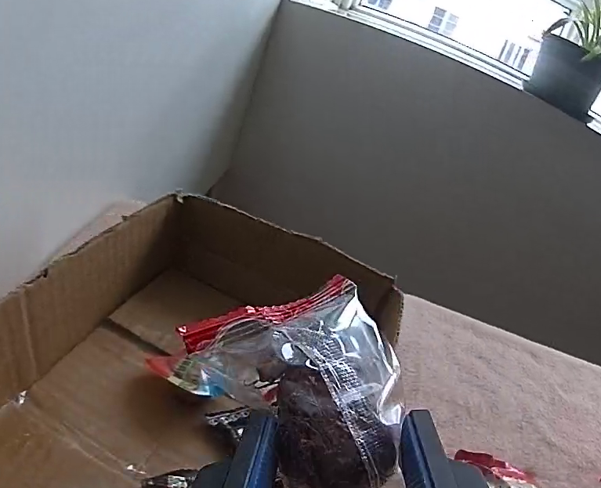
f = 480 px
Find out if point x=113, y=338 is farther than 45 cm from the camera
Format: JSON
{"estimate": false}
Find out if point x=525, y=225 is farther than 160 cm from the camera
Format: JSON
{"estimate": false}
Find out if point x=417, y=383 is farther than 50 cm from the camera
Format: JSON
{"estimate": false}
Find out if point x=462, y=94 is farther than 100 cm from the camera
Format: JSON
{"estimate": false}
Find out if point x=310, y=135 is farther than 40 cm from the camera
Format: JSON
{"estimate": true}
